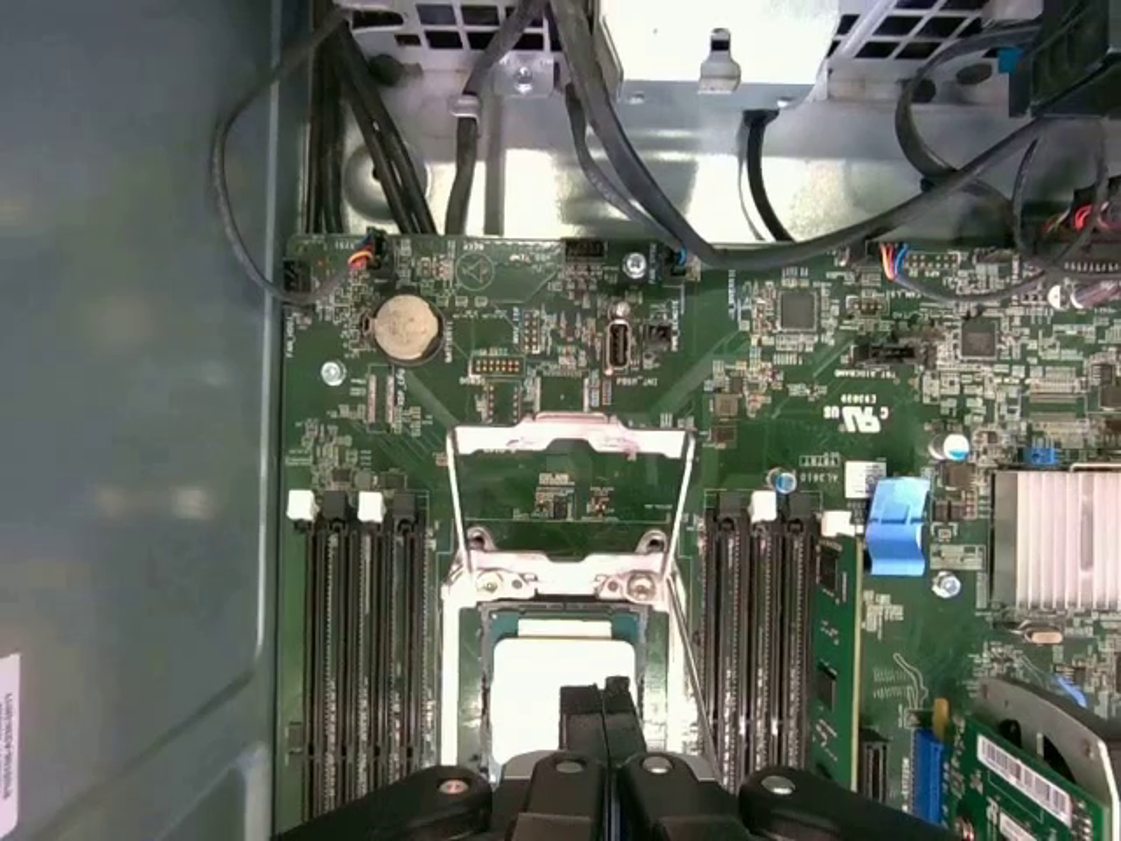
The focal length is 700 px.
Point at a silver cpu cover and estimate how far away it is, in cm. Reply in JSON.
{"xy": [1057, 521], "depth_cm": 20.8}
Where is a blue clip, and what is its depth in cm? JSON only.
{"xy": [894, 535], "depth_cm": 21.5}
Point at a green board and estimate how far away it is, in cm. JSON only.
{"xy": [741, 360], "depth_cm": 21.9}
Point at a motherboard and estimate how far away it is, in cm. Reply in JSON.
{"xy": [808, 500], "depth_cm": 20.0}
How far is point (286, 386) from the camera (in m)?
0.219
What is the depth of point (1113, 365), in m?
0.219
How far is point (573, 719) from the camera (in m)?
0.138
